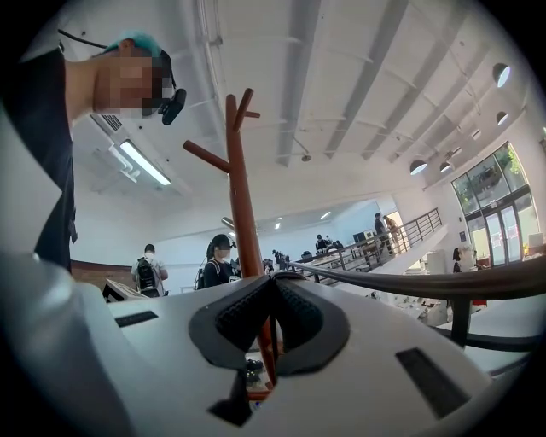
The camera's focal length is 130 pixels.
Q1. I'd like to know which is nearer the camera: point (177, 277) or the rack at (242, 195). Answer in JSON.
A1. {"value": "rack at (242, 195)"}

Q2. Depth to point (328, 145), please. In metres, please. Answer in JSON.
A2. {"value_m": 3.36}

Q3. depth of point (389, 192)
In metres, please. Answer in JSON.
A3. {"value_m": 3.74}

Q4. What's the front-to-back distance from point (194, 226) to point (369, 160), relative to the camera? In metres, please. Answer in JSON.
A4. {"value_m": 0.70}

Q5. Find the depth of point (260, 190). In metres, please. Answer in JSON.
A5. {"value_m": 3.50}

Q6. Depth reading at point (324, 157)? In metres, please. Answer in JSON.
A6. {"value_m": 3.71}

